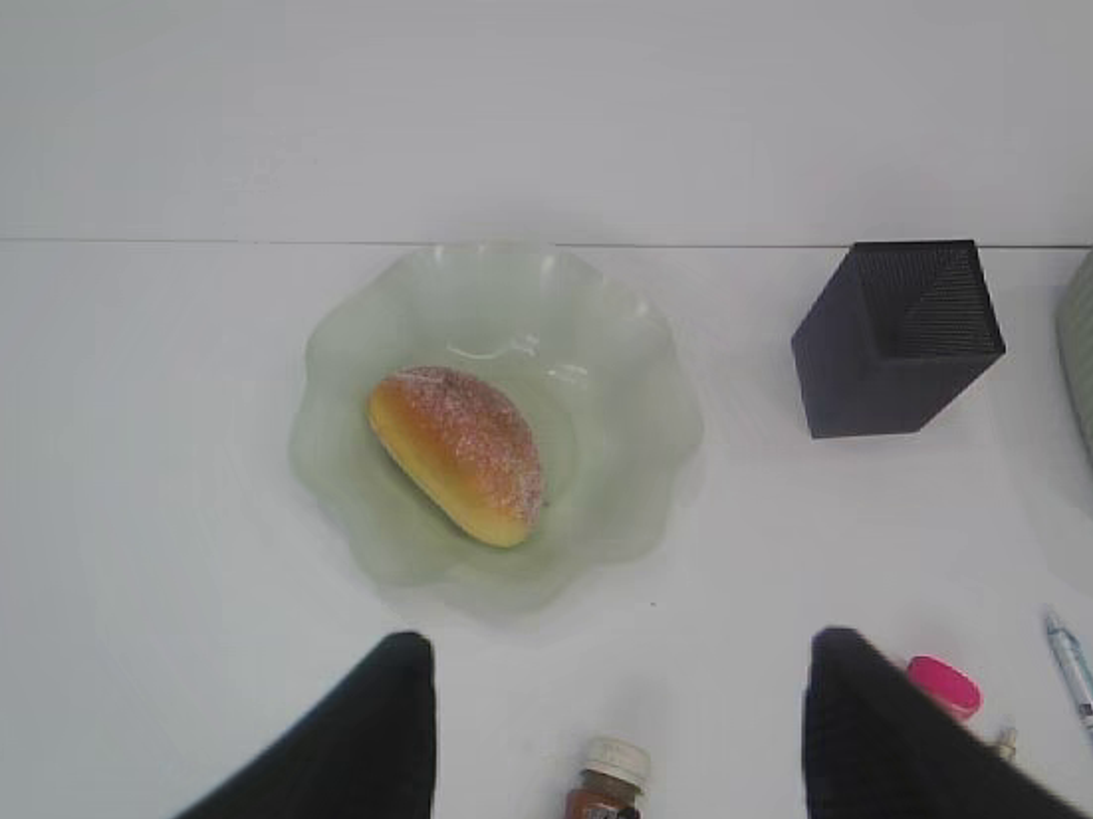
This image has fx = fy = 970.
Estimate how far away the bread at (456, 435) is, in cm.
52.6
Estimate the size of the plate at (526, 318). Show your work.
Physical size ≈ 20.9 cm
Opposite edges: (306, 392), (692, 453)
Size in pixels = sqrt((692 - 306)^2 + (453 - 392)^2) = 391 px
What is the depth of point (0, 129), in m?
0.617
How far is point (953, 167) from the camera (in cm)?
70.3
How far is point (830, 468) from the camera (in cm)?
59.8
